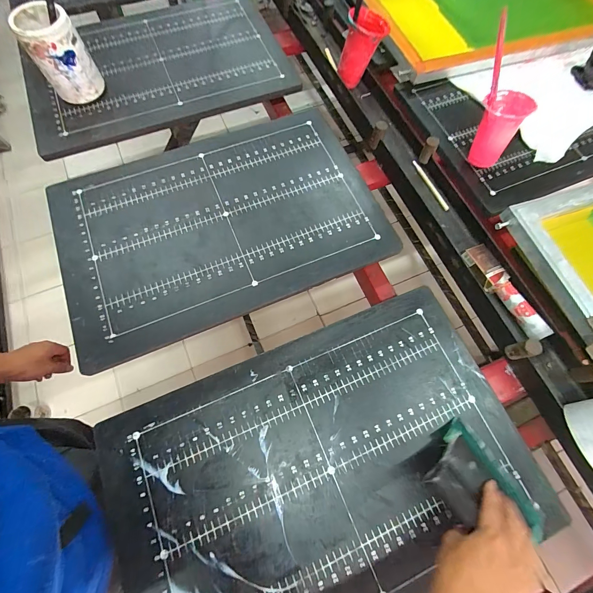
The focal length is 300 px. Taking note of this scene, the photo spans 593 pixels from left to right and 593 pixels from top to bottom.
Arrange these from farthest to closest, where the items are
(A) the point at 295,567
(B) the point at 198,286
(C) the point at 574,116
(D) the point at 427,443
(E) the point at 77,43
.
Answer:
(C) the point at 574,116, (E) the point at 77,43, (B) the point at 198,286, (D) the point at 427,443, (A) the point at 295,567

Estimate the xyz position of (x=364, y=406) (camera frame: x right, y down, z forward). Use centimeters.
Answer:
(10.7, 17.3, 47.8)

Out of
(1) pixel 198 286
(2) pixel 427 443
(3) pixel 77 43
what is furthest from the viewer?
(3) pixel 77 43

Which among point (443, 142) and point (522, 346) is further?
point (443, 142)

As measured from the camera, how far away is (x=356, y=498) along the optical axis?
0.437 metres

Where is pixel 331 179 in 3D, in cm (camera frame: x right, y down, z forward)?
(7.3, -24.5, 63.6)

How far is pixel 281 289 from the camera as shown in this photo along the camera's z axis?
55.0 cm

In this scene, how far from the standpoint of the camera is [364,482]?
44.4 centimetres

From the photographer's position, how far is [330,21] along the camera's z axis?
0.744 meters

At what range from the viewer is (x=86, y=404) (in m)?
1.336

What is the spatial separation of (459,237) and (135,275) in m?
0.619

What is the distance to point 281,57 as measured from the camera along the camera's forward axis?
82.3cm

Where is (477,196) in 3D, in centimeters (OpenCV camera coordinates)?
(38.0, -20.9, 63.6)

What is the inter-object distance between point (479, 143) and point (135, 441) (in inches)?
31.84

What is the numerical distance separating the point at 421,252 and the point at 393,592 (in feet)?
4.538

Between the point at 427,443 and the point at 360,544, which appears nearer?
the point at 360,544

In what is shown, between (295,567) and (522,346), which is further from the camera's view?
(522,346)

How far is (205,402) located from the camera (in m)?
0.476

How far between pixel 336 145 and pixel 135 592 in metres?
0.825

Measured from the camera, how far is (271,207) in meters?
0.608

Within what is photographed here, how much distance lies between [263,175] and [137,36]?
1.949ft

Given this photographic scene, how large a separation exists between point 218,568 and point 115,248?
538mm

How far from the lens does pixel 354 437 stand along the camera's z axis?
463mm
